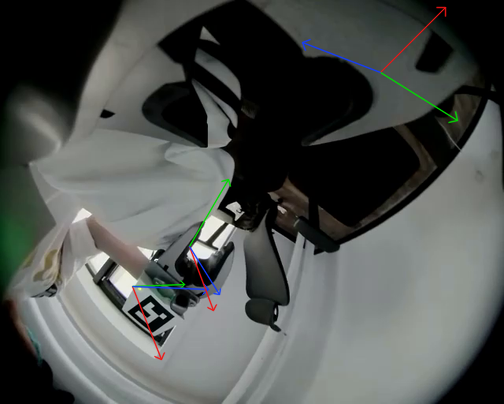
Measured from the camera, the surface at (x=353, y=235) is 1.173 m away.
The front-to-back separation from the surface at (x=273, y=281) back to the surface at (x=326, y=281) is 0.505 m.
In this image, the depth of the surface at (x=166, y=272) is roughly 0.139 m.
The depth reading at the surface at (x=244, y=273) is 1.057 m.
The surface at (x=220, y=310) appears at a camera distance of 0.793 m.
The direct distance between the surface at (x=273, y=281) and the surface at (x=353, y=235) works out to 1.288 m.
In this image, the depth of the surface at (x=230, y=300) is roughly 0.867 m.
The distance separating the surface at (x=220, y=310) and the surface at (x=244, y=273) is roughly 0.401 m.
